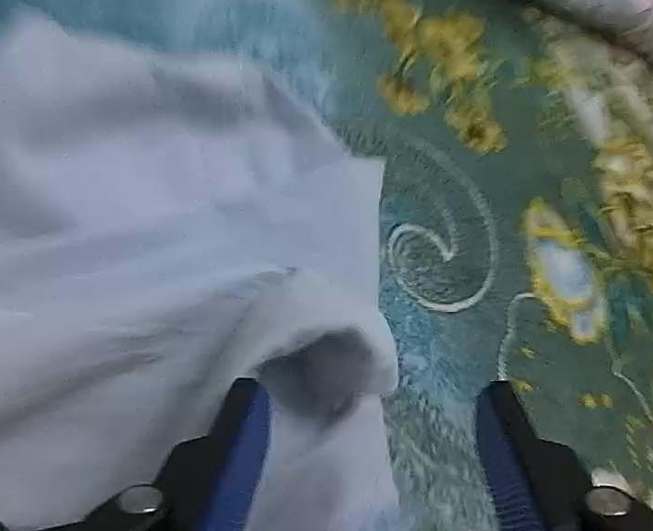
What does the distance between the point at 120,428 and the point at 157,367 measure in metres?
0.022

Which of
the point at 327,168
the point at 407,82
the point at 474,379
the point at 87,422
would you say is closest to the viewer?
the point at 87,422

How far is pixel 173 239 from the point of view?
0.178 m

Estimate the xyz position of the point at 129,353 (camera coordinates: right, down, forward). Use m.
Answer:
(-0.057, 0.025, 0.154)

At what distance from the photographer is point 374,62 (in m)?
0.277

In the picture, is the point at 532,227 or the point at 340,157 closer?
the point at 340,157

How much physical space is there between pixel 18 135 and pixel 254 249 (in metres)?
0.086

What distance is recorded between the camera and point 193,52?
0.216m

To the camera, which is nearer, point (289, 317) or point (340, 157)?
point (289, 317)

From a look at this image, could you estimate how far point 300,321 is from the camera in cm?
15.3

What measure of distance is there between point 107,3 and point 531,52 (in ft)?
1.022

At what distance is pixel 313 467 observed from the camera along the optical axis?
16.6 centimetres

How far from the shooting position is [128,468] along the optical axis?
0.497ft

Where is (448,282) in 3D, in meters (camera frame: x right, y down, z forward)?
(0.056, 0.008, 0.255)

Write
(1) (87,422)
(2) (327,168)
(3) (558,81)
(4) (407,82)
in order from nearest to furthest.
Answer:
(1) (87,422), (2) (327,168), (4) (407,82), (3) (558,81)

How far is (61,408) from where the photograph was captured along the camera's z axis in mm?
146

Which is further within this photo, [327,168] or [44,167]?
[327,168]

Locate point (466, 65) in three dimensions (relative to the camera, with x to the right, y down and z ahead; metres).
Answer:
(0.086, -0.123, 0.326)

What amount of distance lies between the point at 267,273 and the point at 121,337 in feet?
0.158

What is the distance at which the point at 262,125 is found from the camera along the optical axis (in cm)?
21.3

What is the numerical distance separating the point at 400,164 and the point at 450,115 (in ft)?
0.197

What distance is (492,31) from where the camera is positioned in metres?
0.361

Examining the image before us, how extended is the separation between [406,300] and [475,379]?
0.049 m
